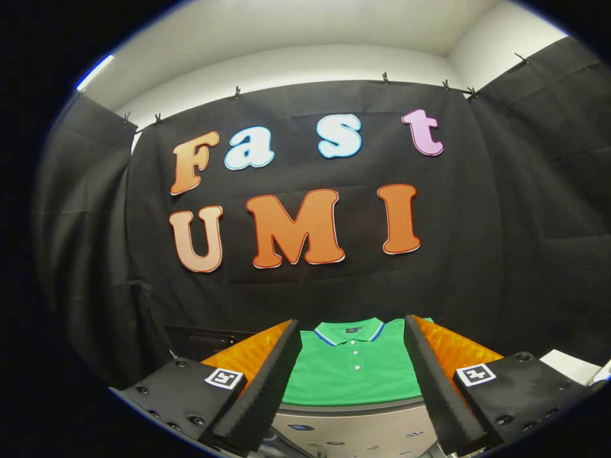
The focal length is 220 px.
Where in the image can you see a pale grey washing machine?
(354, 431)

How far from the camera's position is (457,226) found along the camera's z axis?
0.793m

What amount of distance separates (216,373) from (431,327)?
0.415 feet

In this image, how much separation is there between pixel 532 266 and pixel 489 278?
0.742 feet

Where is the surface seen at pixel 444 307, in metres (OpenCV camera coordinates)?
(0.590, 0.402, 0.782)

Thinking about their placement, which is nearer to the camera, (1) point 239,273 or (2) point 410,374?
(2) point 410,374

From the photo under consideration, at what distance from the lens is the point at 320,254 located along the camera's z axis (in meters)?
0.860

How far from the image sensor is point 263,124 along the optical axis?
0.953 m

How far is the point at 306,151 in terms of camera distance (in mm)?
904

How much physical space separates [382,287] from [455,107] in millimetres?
1124

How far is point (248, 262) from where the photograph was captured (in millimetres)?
896

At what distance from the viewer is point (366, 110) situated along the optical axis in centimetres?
88.1

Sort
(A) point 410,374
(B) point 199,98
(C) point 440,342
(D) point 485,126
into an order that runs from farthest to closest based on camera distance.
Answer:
(B) point 199,98 → (D) point 485,126 → (A) point 410,374 → (C) point 440,342

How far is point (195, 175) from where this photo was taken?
0.970 meters

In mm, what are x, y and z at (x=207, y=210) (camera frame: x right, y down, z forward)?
(-444, -93, 932)

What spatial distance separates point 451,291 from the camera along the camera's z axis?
0.780 meters

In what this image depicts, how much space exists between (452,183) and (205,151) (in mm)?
1175

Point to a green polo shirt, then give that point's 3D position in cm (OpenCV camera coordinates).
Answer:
(351, 373), at (6.4, 29.4, 31.3)

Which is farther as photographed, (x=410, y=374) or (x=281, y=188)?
(x=281, y=188)
